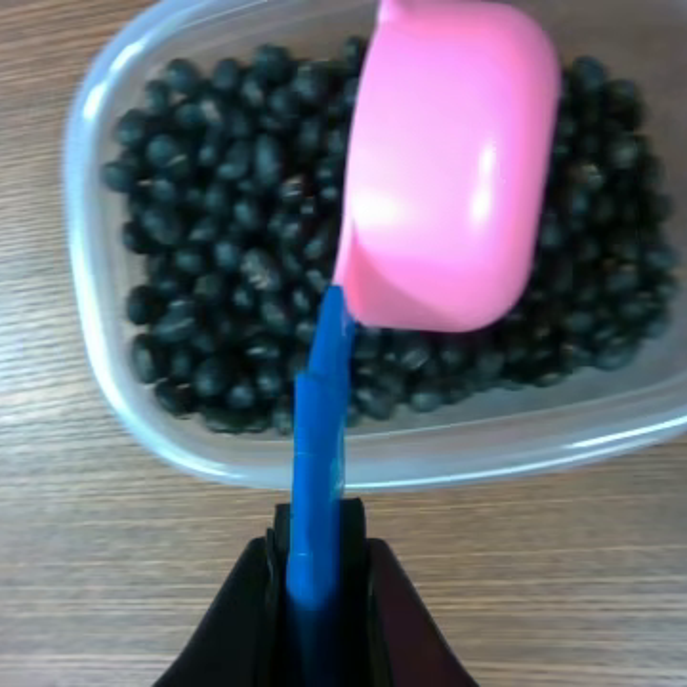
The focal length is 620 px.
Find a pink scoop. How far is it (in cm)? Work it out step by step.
Location: (462, 73)
Edges: (350, 151), (544, 181)
Size in pixels = sqrt((544 - 350)^2 + (181 - 151)^2) = 196 px
Physical size: about 3.8 cm
Depth = focal length * physical size / size in pixels = 620 * 3.8 / 196 = 12.0 cm
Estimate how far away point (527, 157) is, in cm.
11.7
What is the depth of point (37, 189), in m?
0.222
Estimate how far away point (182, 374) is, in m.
0.144
